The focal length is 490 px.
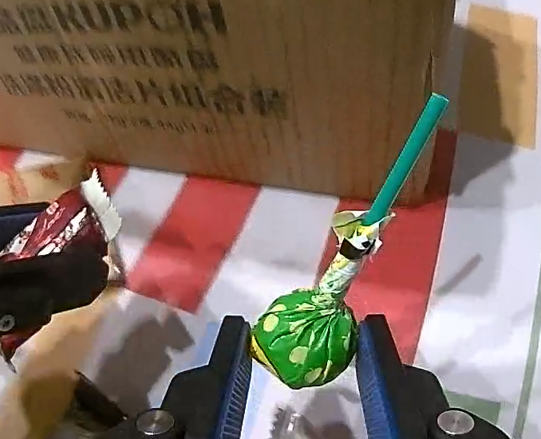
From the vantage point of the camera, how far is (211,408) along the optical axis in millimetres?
85

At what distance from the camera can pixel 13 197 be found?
0.593 feet

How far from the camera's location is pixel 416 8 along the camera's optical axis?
0.111m

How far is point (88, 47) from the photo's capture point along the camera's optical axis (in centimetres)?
15.7

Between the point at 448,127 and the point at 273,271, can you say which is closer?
the point at 273,271

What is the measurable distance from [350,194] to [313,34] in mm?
79

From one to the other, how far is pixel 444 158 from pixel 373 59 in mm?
89

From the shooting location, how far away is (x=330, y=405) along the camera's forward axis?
15.5 centimetres

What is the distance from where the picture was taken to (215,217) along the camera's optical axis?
0.668 feet

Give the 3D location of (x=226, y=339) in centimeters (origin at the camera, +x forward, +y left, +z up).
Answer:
(10.8, 1.0, -2.7)

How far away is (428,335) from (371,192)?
0.059 metres

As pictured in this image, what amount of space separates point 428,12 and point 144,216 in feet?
0.475

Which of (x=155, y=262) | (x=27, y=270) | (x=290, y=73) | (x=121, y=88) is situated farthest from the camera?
(x=155, y=262)

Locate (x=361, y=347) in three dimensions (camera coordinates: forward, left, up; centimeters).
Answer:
(10.7, -2.0, -2.9)

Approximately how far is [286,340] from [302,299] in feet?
0.034

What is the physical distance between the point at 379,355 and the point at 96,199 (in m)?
0.094

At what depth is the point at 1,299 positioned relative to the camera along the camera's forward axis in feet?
0.353

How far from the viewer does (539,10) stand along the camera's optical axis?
253mm

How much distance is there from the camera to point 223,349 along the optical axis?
10.5cm

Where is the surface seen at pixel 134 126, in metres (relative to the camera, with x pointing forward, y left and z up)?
(0.192, 0.055, 0.037)

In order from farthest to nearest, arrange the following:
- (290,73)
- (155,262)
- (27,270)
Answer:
(155,262) > (290,73) > (27,270)

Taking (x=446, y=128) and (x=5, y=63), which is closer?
(x=5, y=63)

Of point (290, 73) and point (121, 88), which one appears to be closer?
point (290, 73)
